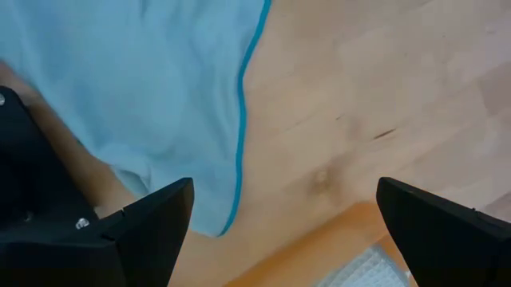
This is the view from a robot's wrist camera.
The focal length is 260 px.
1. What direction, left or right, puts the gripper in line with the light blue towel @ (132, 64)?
The light blue towel @ (132, 64) lies to the gripper's left.
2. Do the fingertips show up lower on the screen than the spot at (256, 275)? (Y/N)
N.
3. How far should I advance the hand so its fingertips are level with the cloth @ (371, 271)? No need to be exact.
The along-axis distance from the fingertips to the cloth @ (371, 271) works out to 3 in.
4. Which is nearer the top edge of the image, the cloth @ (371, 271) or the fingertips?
The fingertips are closer to the top edge than the cloth @ (371, 271).
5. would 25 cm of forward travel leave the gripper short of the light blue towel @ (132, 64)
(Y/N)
N
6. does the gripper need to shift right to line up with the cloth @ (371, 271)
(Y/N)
Y
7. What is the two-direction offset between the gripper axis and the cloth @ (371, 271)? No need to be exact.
In the gripper's own frame, pointing the fingers straight at the cloth @ (371, 271) calls for a shift of 3 in right and 5 in down.
